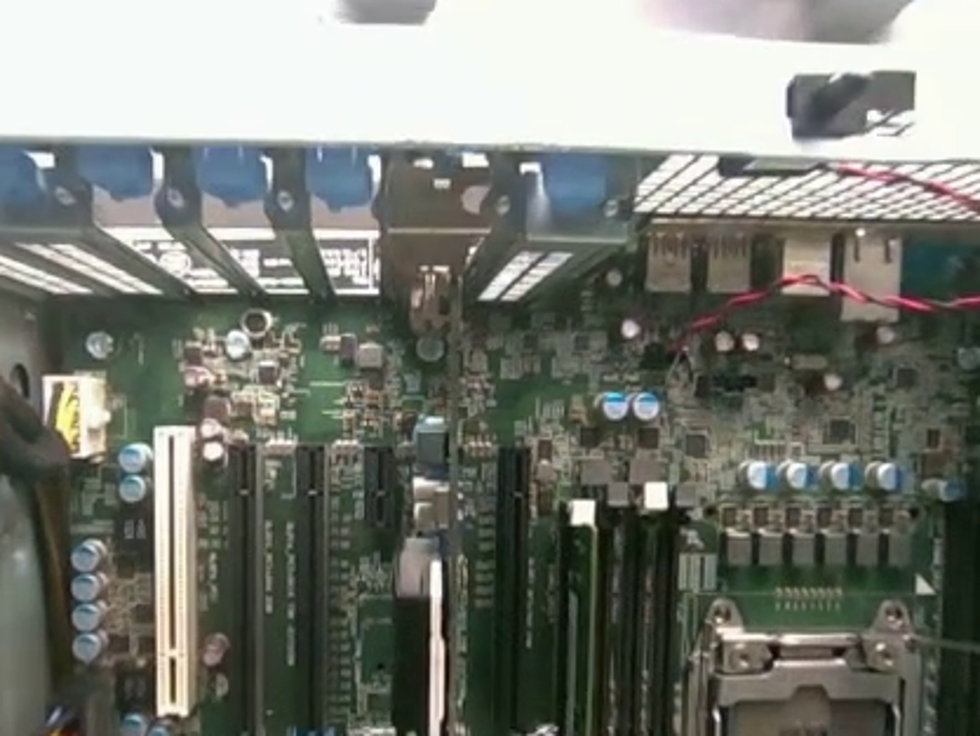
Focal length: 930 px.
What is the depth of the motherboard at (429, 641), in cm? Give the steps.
Actual size ≈ 26.6 cm
Opposite edges: (113, 682), (947, 574)
Size in pixels = √((947 - 113)² + (682 - 574)²) = 841 px
Distance from the camera = focal length × actual size / size in pixels = 930 × 26.6 / 841 = 29.4 cm
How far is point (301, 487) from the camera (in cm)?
28.3
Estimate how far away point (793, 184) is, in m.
0.210
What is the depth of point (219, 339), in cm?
28.2
